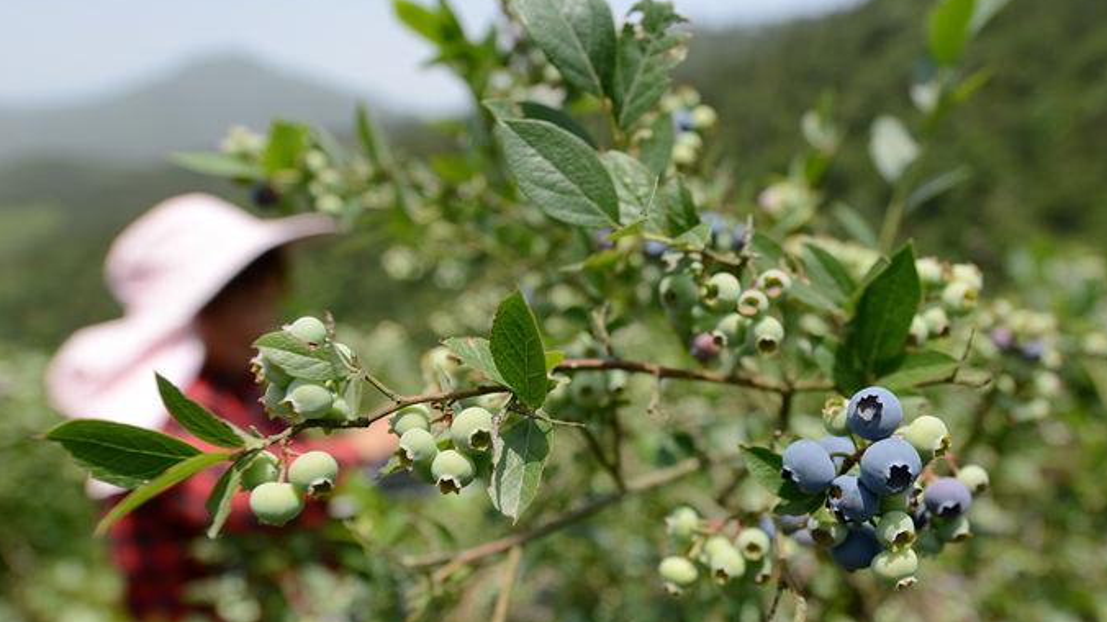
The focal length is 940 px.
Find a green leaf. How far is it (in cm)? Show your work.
Location: (120, 450)
Edge pixels: (46, 437), (198, 452)
Span in pixels = sqrt((198 - 46)^2 + (452 - 437)^2) = 153 px
Real span: about 4.1 cm
Distance from the camera = focal length * real span / span in pixels = 940 * 4.1 / 153 = 25.2 cm
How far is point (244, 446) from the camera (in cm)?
25.6
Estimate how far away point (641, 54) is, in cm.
31.2
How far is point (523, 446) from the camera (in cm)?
24.9
